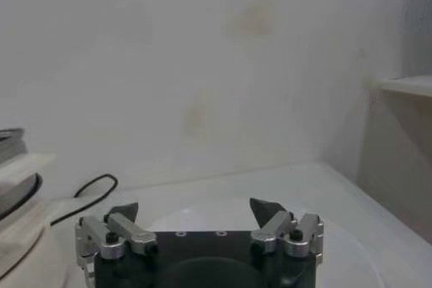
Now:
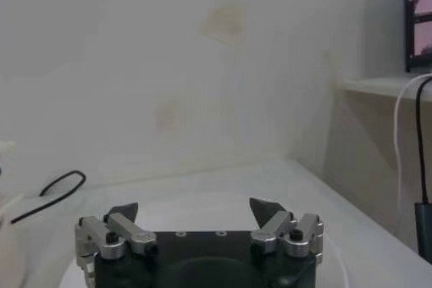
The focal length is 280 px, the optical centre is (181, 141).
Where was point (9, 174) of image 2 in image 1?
[48, 177]
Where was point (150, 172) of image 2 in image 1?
[179, 175]
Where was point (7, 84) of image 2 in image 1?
[43, 92]
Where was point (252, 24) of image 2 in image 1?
[281, 25]
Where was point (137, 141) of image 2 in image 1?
[166, 145]
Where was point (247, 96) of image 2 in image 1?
[277, 99]
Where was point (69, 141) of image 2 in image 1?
[101, 146]
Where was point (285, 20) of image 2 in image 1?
[317, 19]
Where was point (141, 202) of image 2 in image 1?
[171, 206]
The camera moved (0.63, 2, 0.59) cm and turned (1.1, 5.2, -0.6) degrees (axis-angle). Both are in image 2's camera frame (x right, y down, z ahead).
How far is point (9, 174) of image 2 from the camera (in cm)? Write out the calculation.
Match in image 1: (48, 177)
Lens distortion: small
Corrected for the turn = (48, 177) rotated by (-1.1, -5.2, 0.6) degrees = (15, 183)
Disparity in y = 183 - 174 = 9 px, too small to triangulate
Depth by eye: about 62.8 cm
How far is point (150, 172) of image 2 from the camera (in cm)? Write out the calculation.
Match in image 1: (179, 175)
Lens distortion: small
Corrected for the turn = (179, 175) rotated by (-1.1, -5.2, 0.6) degrees = (153, 180)
Disparity in y = 180 - 172 = 8 px, too small to triangulate
Depth by eye: about 63.6 cm
